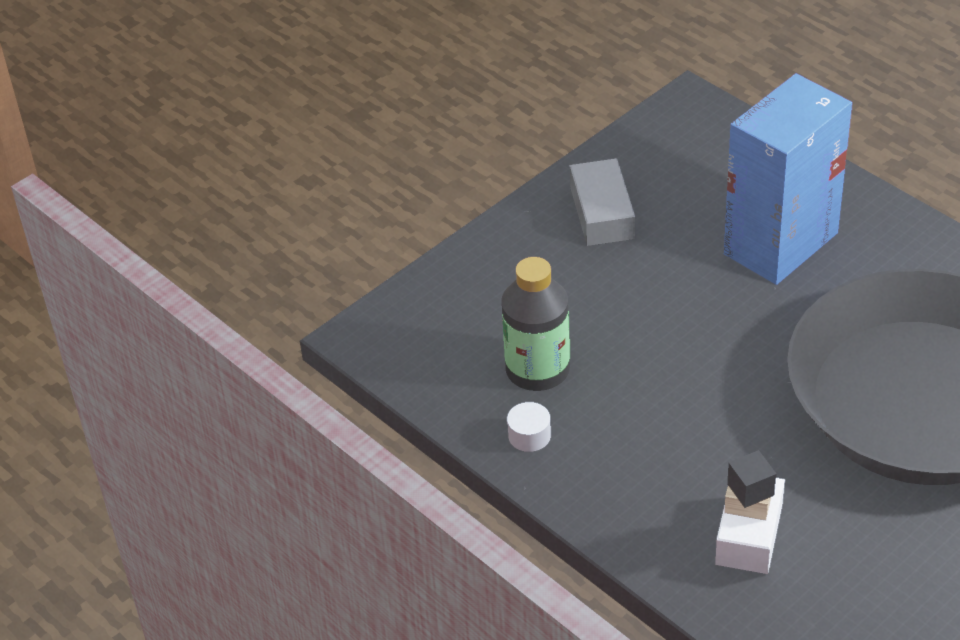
Q1. Length of the box at (786, 177) (longest side)?
(A) 1.1ft (B) 0.6ft
A1. B

Q2. Give me the width of the bottle, please. Measure in feet.
A2. 0.2ft

Q3. How wide is the cap, so I know how far to open the claw (feet)?
A3. 0.1ft

